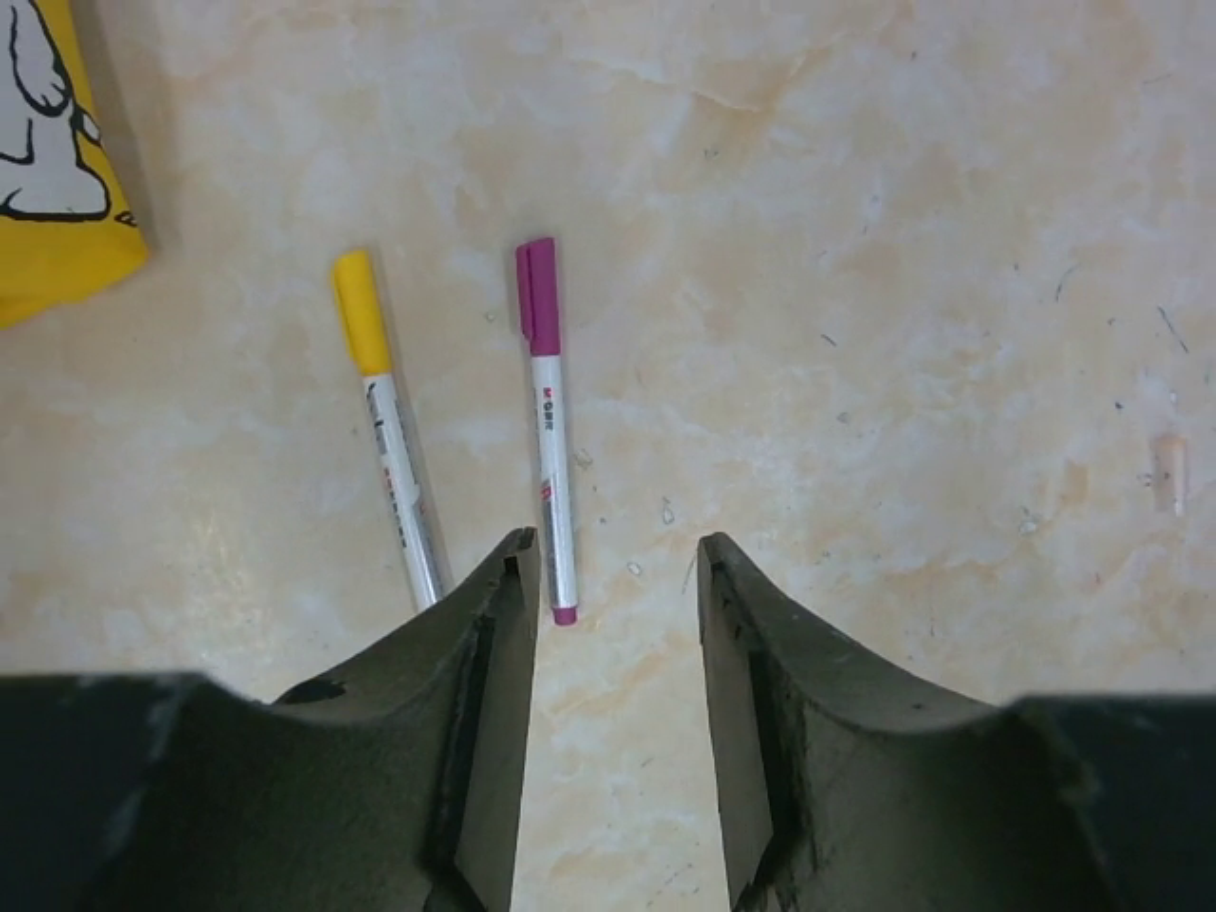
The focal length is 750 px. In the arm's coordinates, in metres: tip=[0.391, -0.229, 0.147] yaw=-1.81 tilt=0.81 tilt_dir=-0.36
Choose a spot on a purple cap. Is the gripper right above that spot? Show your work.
Purple cap: at (538, 255)
Where the gripper would land: (582, 484)
Error right in the picture ≈ -0.016 m
Error up in the picture ≈ 0.082 m
Picture right, in the arm's axes = (cos(yaw), sin(yaw)) = (cos(-1.81), sin(-1.81)) = (-0.237, -0.972)
Picture up, in the arm's axes = (-sin(yaw), cos(yaw)) = (0.972, -0.237)
Move = error right · picture right + error up · picture up = -0.016 · (-0.237, -0.972) + 0.082 · (0.972, -0.237) = (0.083, -0.004) m
New position = tip + move = (0.391, -0.229) + (0.083, -0.004) = (0.474, -0.233) m
Length of the move = √(0.083² + (-0.004)²) = 0.083 m
Lined up (within 0.02 m)? 0.083 ≥ 0.02, so no
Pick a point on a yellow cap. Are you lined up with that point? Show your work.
Yellow cap: at (352, 270)
Where the gripper would land: (582, 484)
Error right in the picture ≈ -0.078 m
Error up in the picture ≈ 0.076 m
Picture right, in the arm's axes = (cos(yaw), sin(yaw)) = (cos(-1.81), sin(-1.81)) = (-0.237, -0.972)
Picture up, in the arm's axes = (-sin(yaw), cos(yaw)) = (0.972, -0.237)
Move = error right · picture right + error up · picture up = -0.078 · (-0.237, -0.972) + 0.076 · (0.972, -0.237) = (0.092, 0.058) m
New position = tip + move = (0.391, -0.229) + (0.092, 0.058) = (0.483, -0.171) m
Length of the move = √(0.092² + 0.058²) = 0.109 m
Lined up (within 0.02 m)? 0.109 ≥ 0.02, so no
